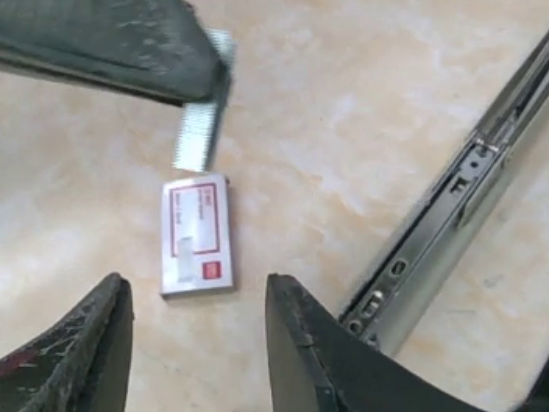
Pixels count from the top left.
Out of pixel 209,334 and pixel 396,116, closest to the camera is pixel 209,334.
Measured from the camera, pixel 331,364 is 9 cm away.
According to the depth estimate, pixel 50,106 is 44 cm from the camera.
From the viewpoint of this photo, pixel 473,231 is 36 cm away.
